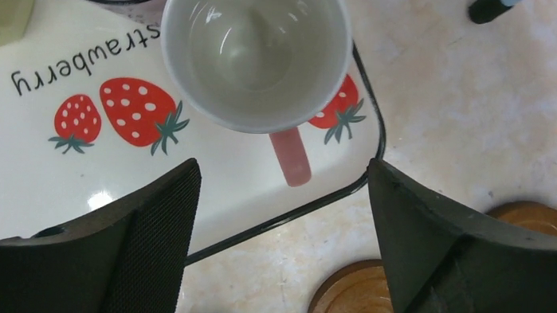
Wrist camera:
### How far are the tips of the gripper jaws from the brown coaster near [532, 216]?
24.4 centimetres from the fingertips.

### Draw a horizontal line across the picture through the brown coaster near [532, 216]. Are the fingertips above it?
Yes.

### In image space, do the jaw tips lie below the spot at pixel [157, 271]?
No.

